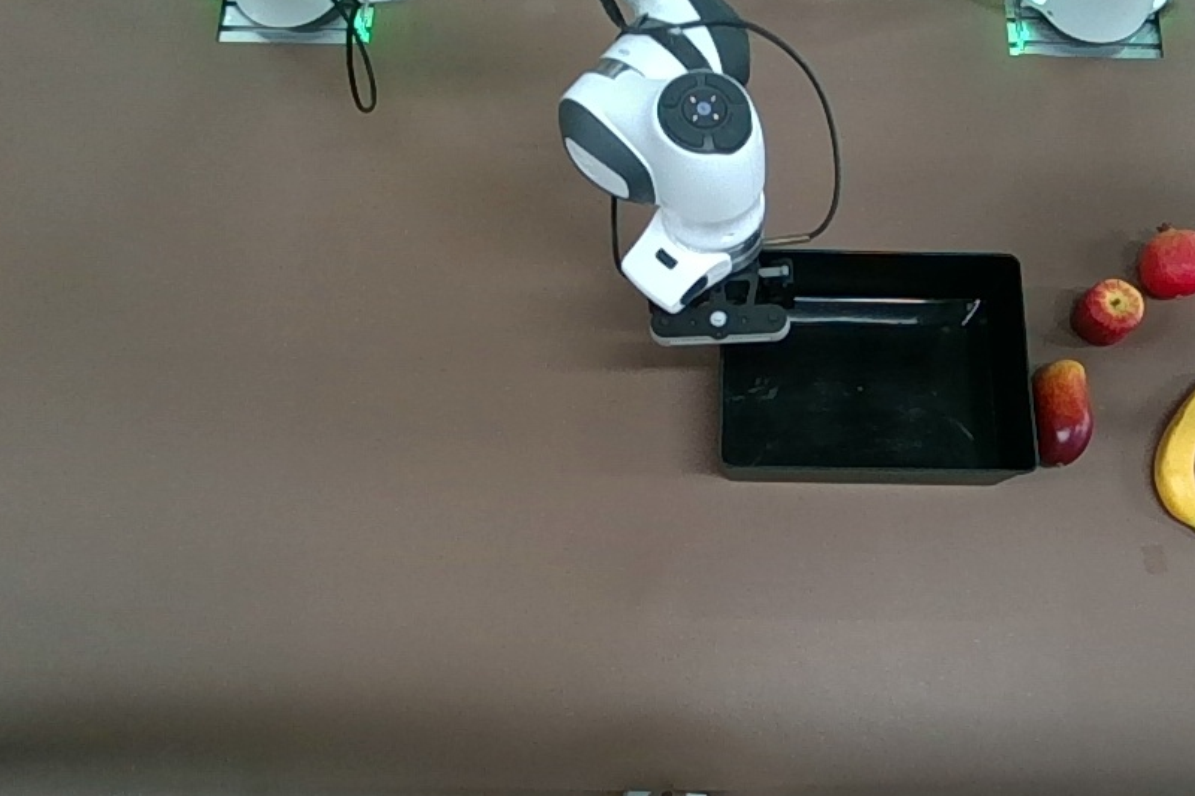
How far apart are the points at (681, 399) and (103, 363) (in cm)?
66.4
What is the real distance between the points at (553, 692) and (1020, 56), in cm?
95.9
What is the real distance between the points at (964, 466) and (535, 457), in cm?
47.5
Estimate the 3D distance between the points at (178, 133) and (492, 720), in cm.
81.5
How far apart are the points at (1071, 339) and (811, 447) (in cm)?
33.2
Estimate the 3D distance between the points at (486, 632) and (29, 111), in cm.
88.5
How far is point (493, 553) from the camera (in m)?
1.045
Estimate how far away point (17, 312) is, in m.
1.139
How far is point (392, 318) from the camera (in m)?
1.135
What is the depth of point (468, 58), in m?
1.258
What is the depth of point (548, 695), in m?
1.000
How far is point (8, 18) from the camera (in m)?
1.268
